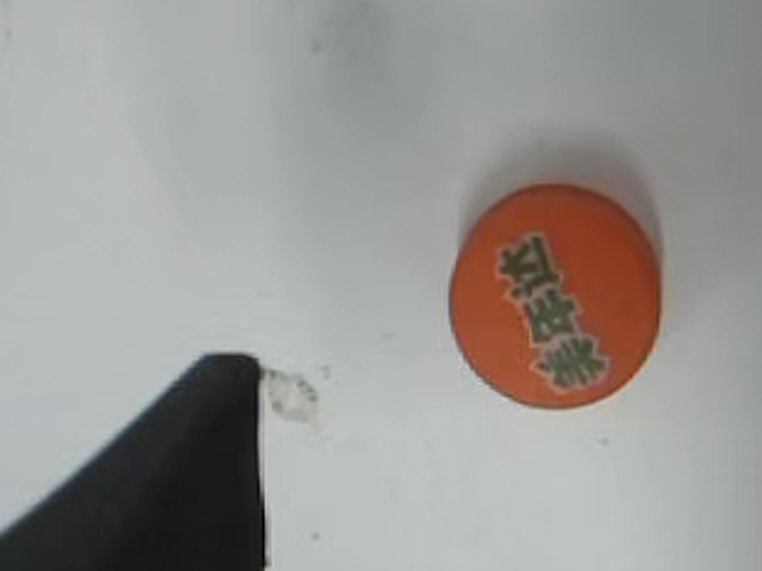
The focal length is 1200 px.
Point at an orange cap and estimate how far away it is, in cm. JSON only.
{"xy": [557, 290], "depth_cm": 15.3}
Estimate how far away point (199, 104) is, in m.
0.165
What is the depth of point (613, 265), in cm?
15.3
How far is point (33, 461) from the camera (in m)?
0.180
